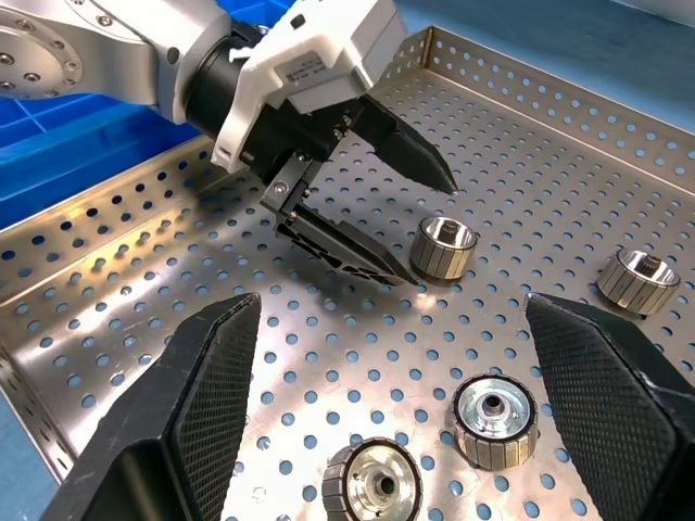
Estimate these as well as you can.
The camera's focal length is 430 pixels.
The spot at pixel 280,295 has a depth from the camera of 24 cm.
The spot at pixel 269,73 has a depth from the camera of 16 cm.
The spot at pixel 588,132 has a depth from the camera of 34 cm.
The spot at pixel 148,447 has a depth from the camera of 6 cm.
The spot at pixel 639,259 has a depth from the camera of 24 cm.
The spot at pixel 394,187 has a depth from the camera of 30 cm.
